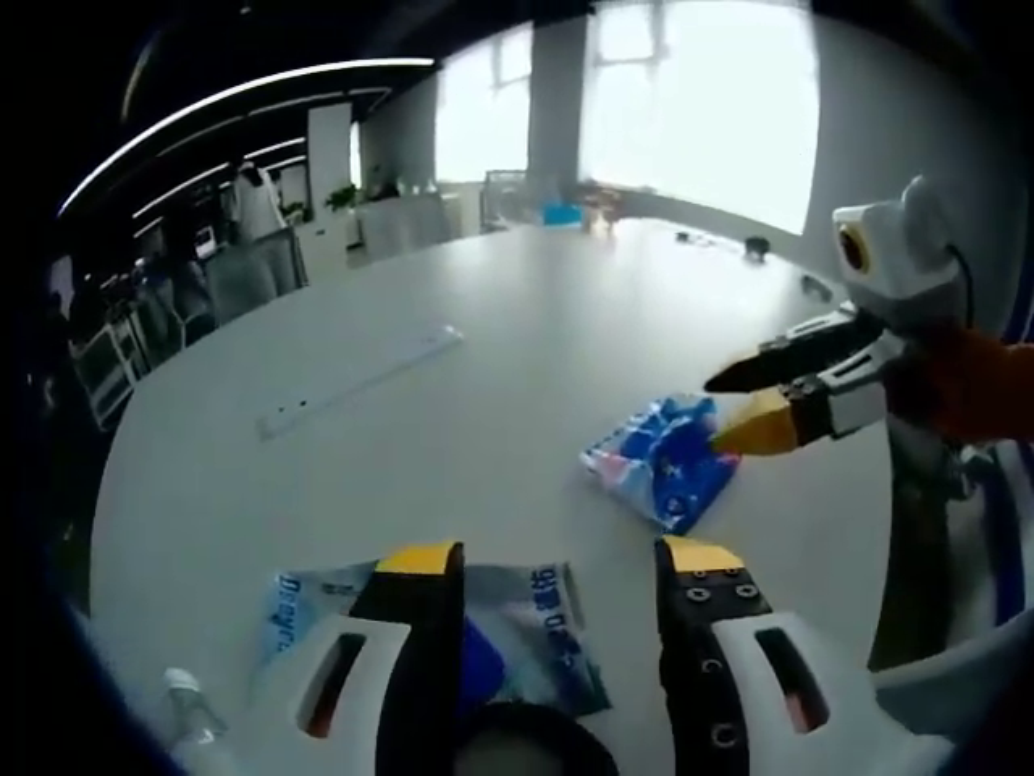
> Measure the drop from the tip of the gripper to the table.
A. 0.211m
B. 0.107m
B
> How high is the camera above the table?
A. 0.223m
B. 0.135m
A
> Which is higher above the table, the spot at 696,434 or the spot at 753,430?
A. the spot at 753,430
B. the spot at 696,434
A
